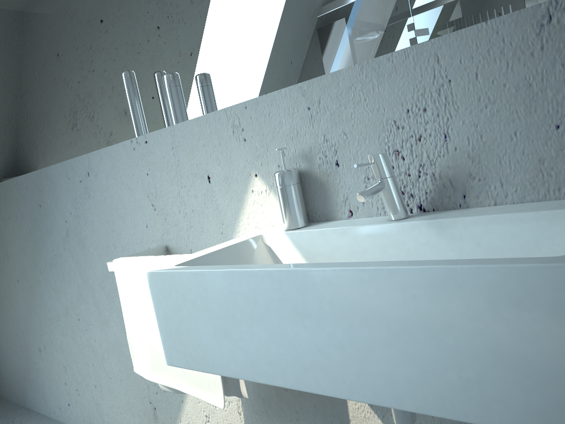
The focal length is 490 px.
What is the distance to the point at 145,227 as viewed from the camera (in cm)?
166

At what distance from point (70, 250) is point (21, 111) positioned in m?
0.77

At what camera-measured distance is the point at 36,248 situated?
7.33ft

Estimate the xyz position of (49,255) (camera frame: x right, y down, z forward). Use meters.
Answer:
(-1.03, 0.19, 2.16)

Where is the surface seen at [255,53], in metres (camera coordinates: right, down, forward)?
(-0.07, -0.44, 1.36)

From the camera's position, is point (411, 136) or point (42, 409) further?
point (42, 409)

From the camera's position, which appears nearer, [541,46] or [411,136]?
[541,46]

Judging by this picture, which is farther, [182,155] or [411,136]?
[182,155]

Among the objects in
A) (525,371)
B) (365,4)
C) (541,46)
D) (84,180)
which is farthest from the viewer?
(84,180)

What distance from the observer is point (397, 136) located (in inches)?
40.2

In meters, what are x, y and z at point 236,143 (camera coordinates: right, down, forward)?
(-0.12, -0.18, 1.31)

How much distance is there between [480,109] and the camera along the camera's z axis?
2.97 feet

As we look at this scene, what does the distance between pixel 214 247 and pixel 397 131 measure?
1.58 ft

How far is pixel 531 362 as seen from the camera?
55 centimetres

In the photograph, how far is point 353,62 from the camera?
46.5 inches

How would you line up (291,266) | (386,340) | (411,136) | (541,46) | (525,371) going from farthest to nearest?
(411,136)
(541,46)
(291,266)
(386,340)
(525,371)

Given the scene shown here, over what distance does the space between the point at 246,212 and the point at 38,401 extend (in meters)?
2.00

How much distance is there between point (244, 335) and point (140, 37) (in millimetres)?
1215

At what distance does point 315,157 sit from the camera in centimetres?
116

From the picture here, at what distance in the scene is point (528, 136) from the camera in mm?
866

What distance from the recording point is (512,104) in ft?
2.86

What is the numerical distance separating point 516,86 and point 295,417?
1.03m

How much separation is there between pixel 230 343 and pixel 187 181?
0.71 meters
